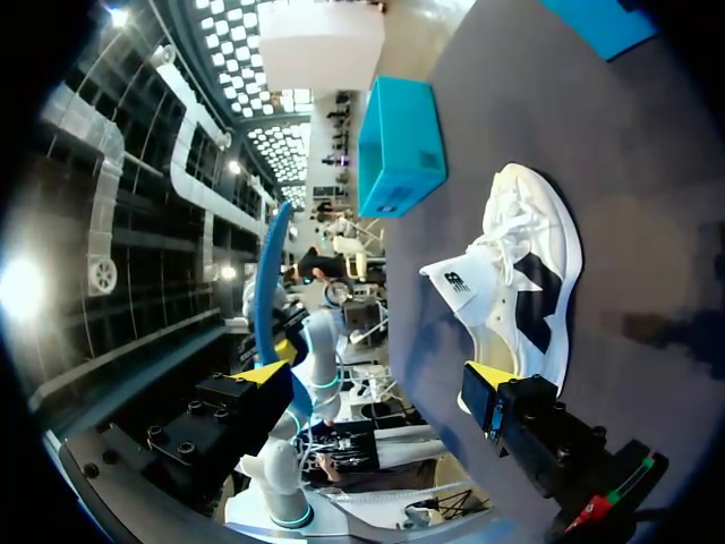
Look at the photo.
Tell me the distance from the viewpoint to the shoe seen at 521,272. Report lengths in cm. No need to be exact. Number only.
20
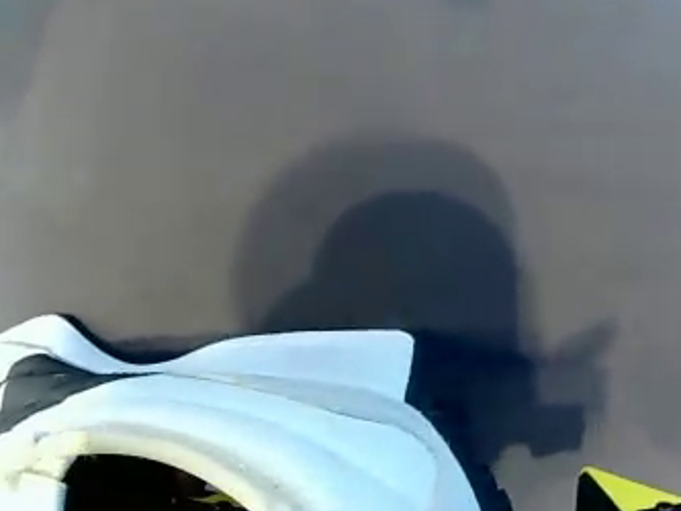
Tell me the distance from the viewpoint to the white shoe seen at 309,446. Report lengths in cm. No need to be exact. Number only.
7
